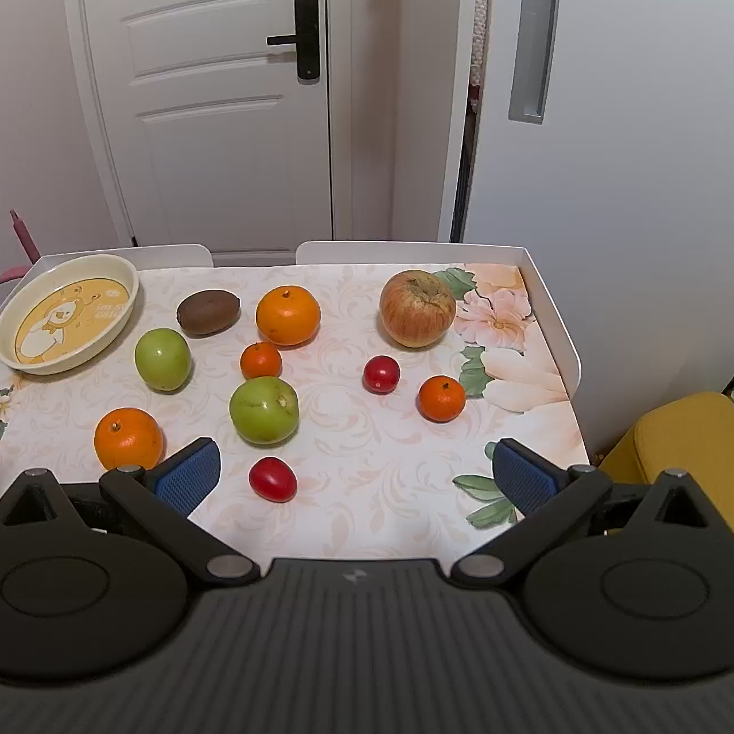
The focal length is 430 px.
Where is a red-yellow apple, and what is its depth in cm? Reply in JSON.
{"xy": [417, 308], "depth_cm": 37.2}
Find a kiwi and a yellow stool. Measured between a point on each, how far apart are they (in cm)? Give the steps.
Kiwi: at (209, 313), depth ≈ 40.9 cm
Yellow stool: at (704, 459), depth ≈ 63.6 cm
Difference across the image ≈ 91.0 cm
Depth difference = 63.6 - 40.9 = 22.7 cm
Total distance = √(difference across the image² + depth difference²) = √(91.0² + 22.7²) = 93.8 cm
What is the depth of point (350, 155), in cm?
125.6
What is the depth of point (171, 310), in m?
0.46
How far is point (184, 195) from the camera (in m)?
1.35
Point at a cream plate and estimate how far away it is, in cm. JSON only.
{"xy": [67, 313], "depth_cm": 44.5}
